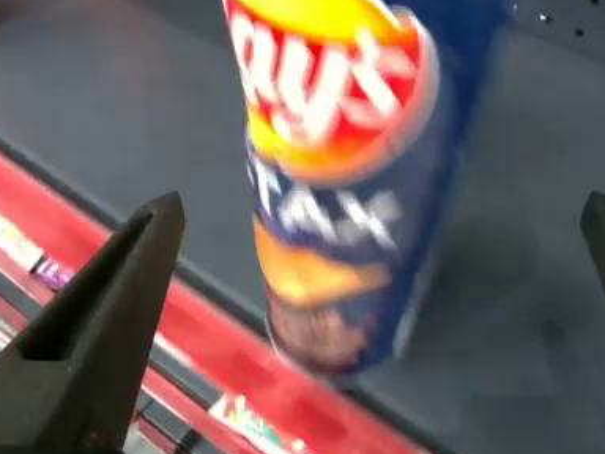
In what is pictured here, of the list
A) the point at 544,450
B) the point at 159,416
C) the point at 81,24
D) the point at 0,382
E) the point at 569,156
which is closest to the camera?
the point at 0,382

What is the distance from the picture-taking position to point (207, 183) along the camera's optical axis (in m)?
0.282

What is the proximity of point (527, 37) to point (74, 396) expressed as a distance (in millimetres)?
386

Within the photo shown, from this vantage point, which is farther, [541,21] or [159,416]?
[159,416]

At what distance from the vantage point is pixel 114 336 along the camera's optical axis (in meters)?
0.090

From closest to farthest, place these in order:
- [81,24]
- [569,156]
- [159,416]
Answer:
1. [569,156]
2. [81,24]
3. [159,416]

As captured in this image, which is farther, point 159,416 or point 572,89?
point 159,416

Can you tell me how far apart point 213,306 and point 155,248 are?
0.133 metres

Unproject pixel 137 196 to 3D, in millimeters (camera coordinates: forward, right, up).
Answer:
(276, -84, 15)

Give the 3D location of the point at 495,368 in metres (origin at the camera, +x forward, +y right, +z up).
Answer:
(0.221, 0.086, -0.062)

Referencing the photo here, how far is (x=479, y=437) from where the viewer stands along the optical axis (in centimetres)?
20.3

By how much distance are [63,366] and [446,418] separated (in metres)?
0.170

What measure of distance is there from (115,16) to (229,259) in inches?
8.94

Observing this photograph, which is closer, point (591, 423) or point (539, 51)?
point (591, 423)

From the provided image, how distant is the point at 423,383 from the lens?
21.6 centimetres

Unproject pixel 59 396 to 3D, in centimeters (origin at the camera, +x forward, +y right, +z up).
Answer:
(7.3, -3.3, -2.3)

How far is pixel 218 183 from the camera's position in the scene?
282 millimetres

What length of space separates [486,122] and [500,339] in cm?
14.4

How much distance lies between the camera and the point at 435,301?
9.42 inches

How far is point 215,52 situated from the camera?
35.2cm

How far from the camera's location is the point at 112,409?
89mm

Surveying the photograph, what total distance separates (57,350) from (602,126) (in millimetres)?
332

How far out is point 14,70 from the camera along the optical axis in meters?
0.338
